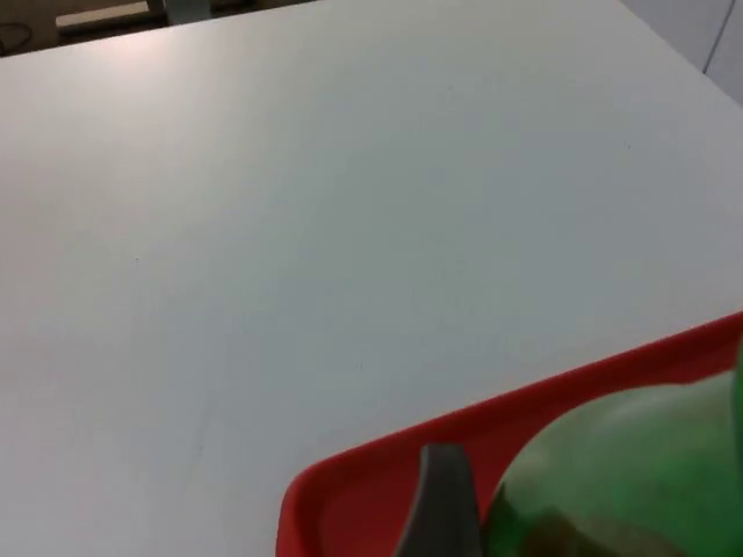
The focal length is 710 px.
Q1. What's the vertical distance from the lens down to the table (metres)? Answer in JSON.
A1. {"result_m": 0.324}

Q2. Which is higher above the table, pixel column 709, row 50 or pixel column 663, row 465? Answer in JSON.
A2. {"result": "pixel column 663, row 465"}

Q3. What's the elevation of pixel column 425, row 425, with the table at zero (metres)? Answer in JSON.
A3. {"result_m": 0.015}

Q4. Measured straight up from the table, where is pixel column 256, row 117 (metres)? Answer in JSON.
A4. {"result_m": 0.000}

